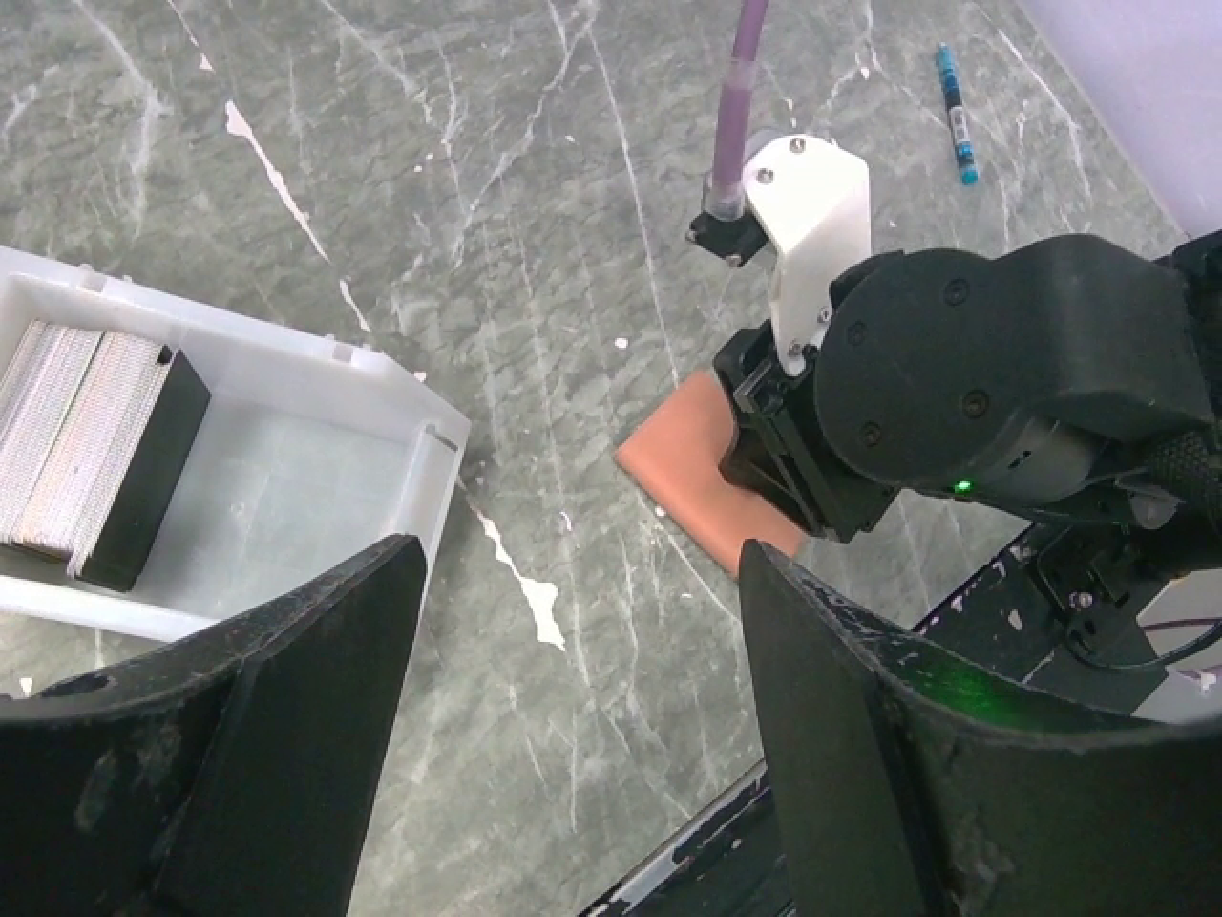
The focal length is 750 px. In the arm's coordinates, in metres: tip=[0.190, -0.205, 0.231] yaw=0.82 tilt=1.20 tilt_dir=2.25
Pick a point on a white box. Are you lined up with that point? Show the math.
White box: at (430, 430)
Where the gripper would land, going straight down: (467, 637)
Error right in the image ≈ -0.028 m
Error up in the image ≈ 0.084 m
Image right, in the arm's axes = (cos(yaw), sin(yaw)) = (cos(0.82), sin(0.82)) = (0.682, 0.731)
Image up, in the arm's axes = (-sin(yaw), cos(yaw)) = (-0.731, 0.682)
Move = error right × image right + error up × image up = -0.028 × (0.682, 0.731) + 0.084 × (-0.731, 0.682) = (-0.081, 0.037) m
Goal = tip + move = (0.190, -0.205) + (-0.081, 0.037) = (0.109, -0.168) m
Distance to move = √((-0.081)² + 0.037²) = 0.089 m
Lined up (within 0.02 m)? 0.089 ≥ 0.02, so no
